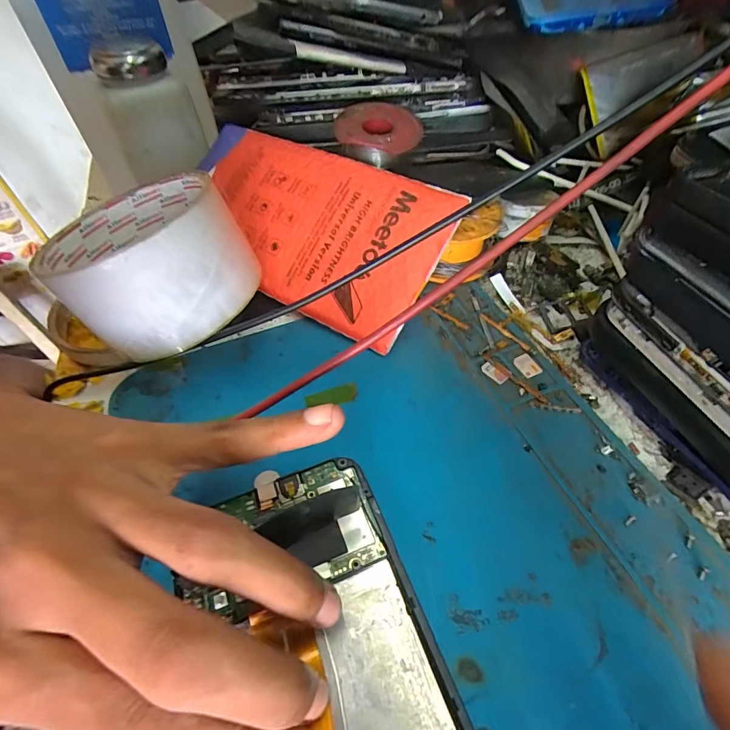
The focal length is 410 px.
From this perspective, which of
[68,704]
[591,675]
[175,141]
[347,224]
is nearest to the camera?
[68,704]

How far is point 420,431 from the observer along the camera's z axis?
17.5cm

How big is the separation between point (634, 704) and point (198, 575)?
0.403ft

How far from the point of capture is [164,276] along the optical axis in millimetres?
162

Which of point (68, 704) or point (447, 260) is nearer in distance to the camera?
point (68, 704)

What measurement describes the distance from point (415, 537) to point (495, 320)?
0.117 metres

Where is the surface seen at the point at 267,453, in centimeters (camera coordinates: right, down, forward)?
(-3.0, 2.8, 12.8)

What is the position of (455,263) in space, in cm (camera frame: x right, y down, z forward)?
(5.0, -5.6, 22.8)

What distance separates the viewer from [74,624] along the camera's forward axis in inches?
3.58

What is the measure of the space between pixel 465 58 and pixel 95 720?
0.368m

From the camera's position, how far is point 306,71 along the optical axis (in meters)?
0.301

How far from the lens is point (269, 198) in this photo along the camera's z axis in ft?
0.781

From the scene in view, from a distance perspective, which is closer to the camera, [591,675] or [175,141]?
[591,675]

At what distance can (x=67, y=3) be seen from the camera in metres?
0.258

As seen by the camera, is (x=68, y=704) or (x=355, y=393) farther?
(x=355, y=393)

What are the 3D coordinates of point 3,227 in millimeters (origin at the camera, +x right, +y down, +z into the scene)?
(-1051, -400, 1195)

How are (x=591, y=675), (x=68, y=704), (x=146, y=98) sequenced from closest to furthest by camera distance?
(x=68, y=704) < (x=591, y=675) < (x=146, y=98)

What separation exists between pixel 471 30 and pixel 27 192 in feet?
4.733

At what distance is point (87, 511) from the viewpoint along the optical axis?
0.353ft

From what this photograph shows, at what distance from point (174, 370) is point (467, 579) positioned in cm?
16.0

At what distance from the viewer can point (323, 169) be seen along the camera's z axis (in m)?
0.230

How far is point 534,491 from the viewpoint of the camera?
154 mm

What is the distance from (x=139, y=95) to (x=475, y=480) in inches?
11.22
